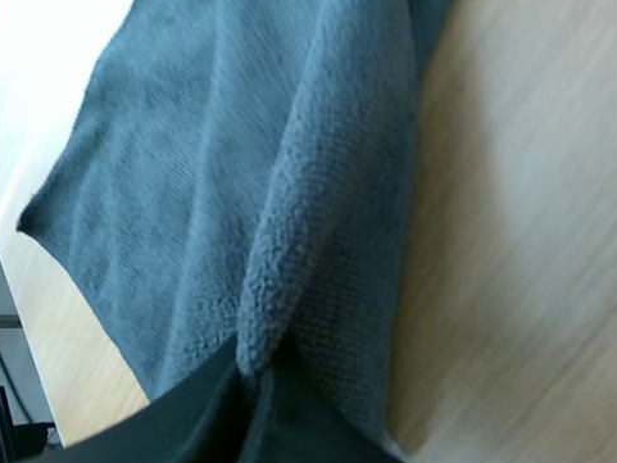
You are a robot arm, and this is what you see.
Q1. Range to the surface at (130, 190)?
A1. 24.9 centimetres

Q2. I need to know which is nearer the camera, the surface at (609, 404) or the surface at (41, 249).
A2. The surface at (609, 404)

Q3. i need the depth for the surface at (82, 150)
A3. 28.8 centimetres

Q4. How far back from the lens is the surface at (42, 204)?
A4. 30.3 centimetres

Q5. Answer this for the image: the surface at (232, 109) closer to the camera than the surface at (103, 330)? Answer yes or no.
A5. Yes

